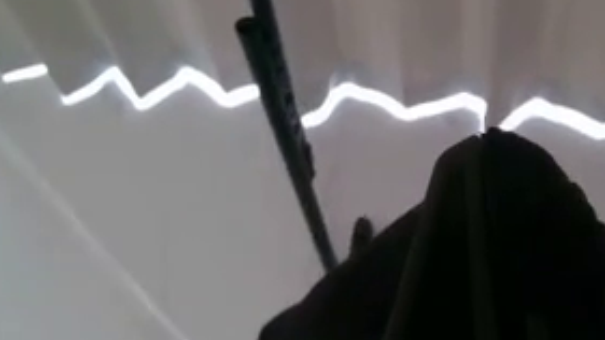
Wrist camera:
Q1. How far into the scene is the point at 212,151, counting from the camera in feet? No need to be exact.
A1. About 5 ft.

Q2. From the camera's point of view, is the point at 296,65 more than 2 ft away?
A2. Yes.

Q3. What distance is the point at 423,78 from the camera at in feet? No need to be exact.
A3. About 5 ft.

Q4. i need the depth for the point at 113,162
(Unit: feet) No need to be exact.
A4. About 5 ft.

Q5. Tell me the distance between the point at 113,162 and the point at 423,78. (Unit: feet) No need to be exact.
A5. About 2 ft.

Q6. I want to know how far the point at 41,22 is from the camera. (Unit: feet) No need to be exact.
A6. About 5 ft.

